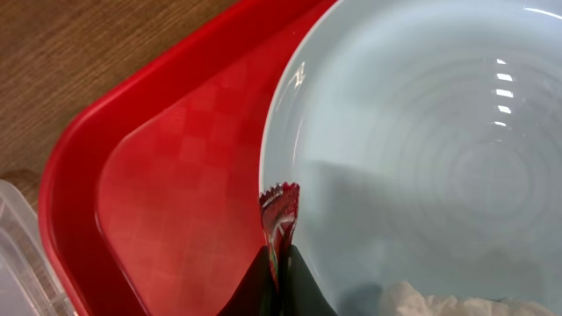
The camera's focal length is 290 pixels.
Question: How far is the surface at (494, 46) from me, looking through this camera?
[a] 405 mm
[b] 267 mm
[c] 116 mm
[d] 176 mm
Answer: c

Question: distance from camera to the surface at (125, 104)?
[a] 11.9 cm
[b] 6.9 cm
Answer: a

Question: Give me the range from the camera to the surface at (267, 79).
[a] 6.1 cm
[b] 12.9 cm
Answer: b

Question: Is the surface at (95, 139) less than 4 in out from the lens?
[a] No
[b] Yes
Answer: a

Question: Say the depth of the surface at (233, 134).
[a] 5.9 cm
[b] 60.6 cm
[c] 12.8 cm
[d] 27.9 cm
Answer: c

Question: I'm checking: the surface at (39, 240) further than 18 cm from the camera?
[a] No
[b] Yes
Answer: a

